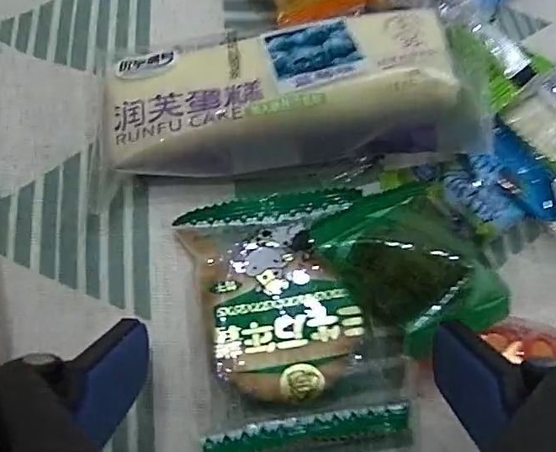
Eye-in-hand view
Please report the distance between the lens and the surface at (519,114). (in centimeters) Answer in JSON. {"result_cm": 21.8}
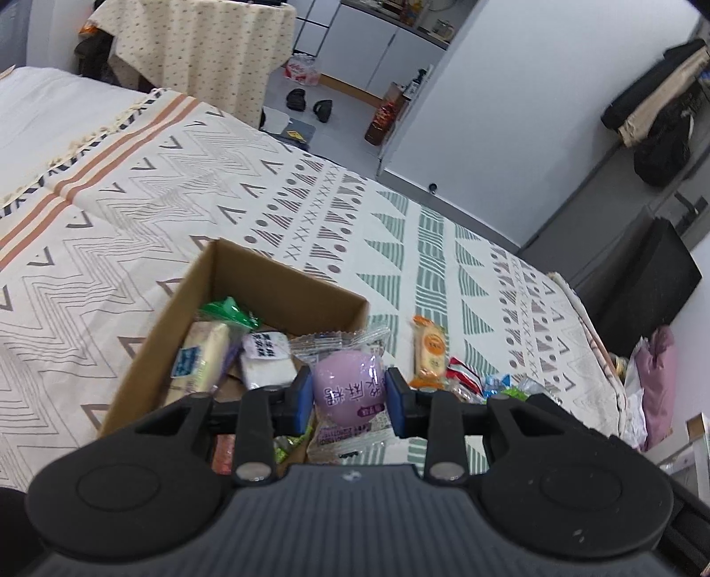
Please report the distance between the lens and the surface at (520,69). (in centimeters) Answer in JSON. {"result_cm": 105.8}
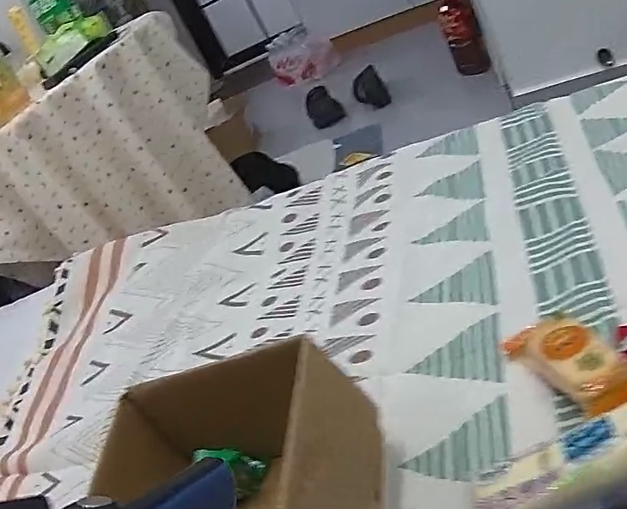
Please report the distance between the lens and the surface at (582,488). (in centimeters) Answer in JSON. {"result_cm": 26.9}
